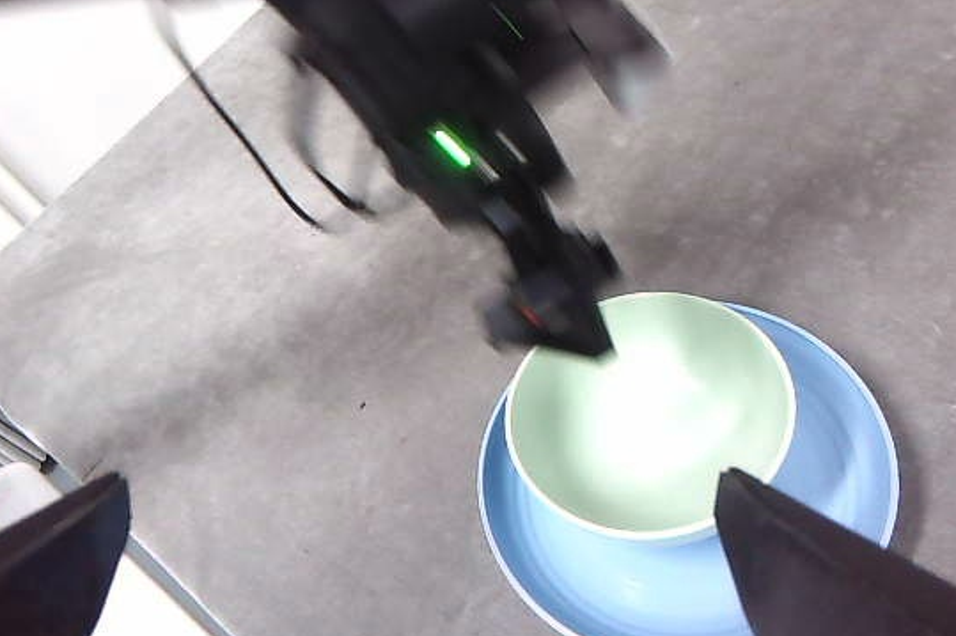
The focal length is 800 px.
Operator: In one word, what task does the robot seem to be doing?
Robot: Stacking
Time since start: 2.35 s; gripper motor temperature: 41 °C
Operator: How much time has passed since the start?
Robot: 2.35 s
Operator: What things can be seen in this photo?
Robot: A black robot arm with a green light, gripper fingers, a green bowl, a larger blue dish and a grey tabletop are in view.
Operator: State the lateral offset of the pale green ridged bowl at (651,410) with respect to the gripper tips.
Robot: 12.7 cm right.
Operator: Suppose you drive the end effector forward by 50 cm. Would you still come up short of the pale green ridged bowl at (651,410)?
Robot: No.
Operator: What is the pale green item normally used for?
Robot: Holding food
